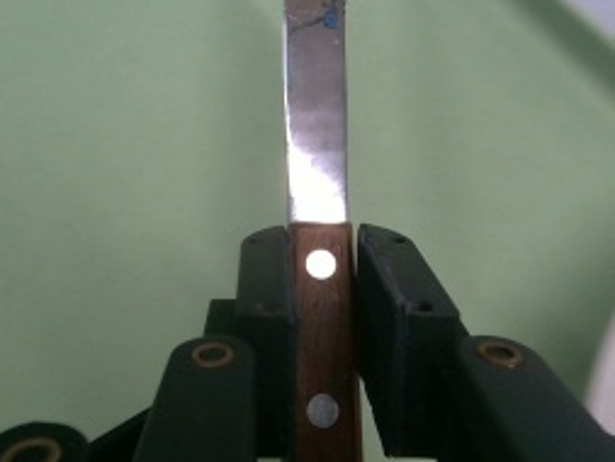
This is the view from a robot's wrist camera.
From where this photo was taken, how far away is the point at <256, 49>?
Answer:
approximately 0.190 metres
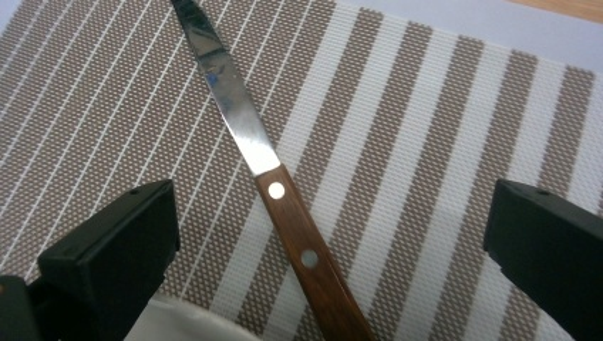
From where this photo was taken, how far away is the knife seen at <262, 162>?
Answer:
approximately 0.125 metres
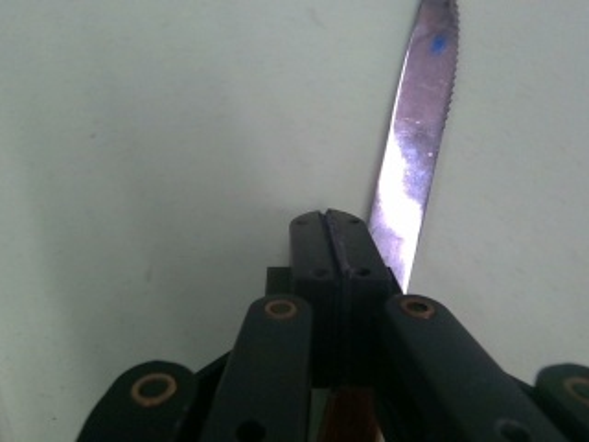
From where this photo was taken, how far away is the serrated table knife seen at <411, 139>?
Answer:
approximately 0.114 metres
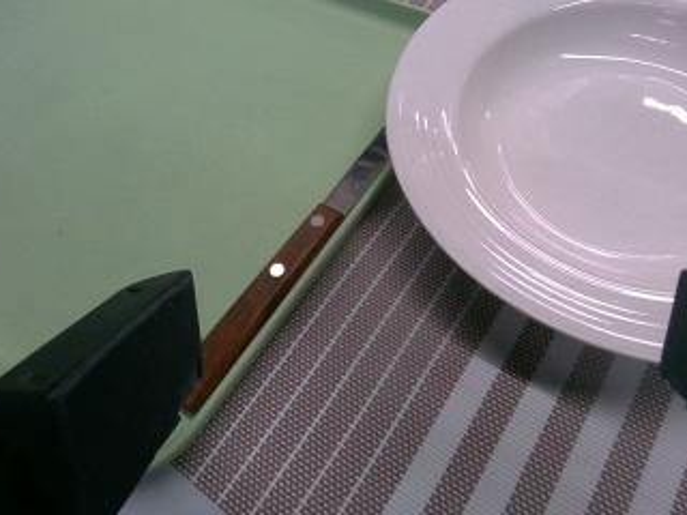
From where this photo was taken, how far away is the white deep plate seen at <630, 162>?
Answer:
approximately 0.199 metres
